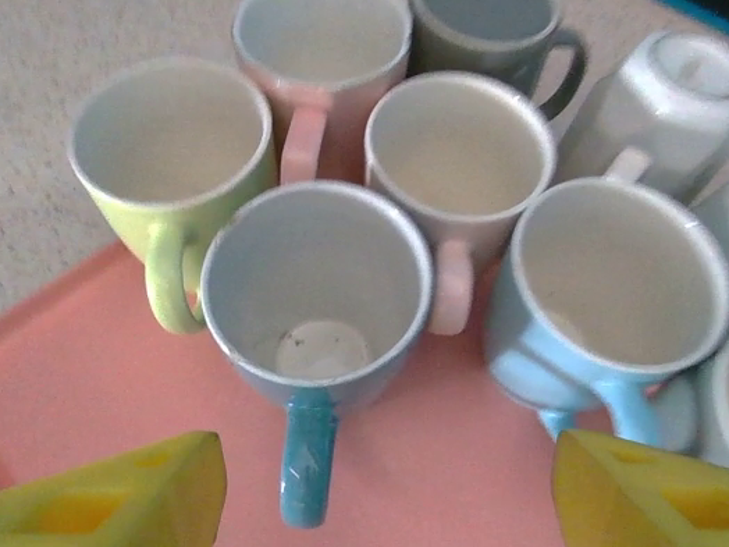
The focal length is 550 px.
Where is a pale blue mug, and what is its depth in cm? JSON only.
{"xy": [611, 299], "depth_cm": 25.1}
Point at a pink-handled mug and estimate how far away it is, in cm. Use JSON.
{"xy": [459, 146], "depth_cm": 25.7}
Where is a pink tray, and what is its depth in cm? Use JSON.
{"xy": [70, 382], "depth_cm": 27.0}
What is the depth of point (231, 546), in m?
0.239
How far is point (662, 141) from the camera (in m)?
0.257
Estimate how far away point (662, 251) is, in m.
0.220
